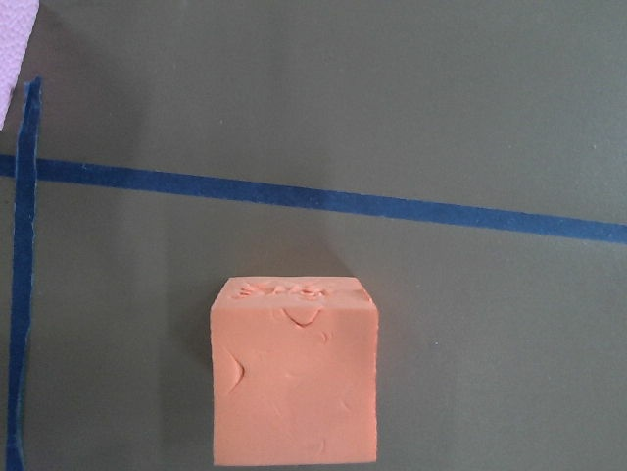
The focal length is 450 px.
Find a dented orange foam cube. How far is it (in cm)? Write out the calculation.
Pixel: (295, 338)
Edge pixels: (214, 371), (375, 371)
Size in the image = 375 - 214 = 161 px
True size ~ 5.8 cm
Depth = focal length * true size / size in the image = 450 * 5.8 / 161 = 16.2 cm
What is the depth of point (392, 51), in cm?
21.3
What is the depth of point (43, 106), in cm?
20.7
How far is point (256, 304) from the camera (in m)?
0.169
